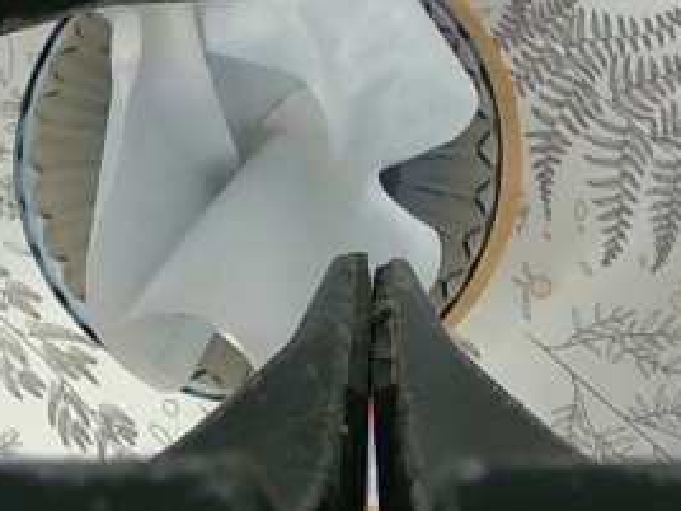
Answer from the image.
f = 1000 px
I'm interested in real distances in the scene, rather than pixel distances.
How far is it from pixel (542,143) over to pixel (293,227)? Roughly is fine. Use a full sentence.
Taking depth into account, pixel (542,143) and pixel (293,227) are 8 in apart.
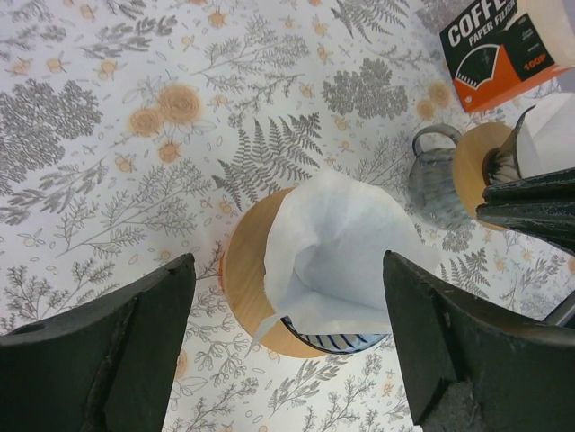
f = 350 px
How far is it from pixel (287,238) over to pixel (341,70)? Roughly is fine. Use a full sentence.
Taking depth into account, pixel (287,238) and pixel (341,70) are 14 in apart.
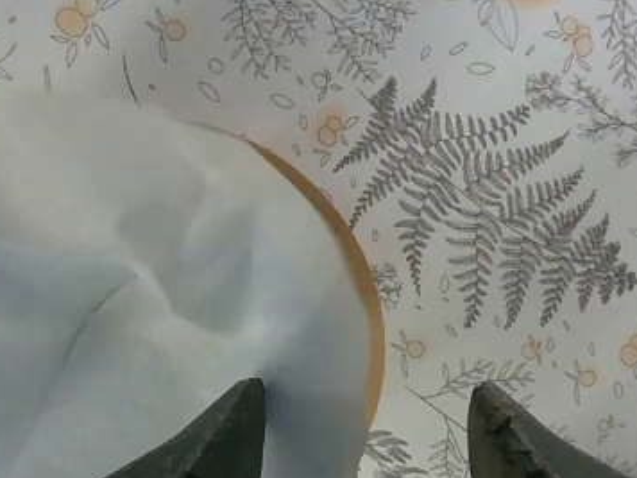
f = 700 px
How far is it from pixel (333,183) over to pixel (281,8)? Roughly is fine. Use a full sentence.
Taking depth into account, pixel (333,183) and pixel (281,8) are 3 in apart.
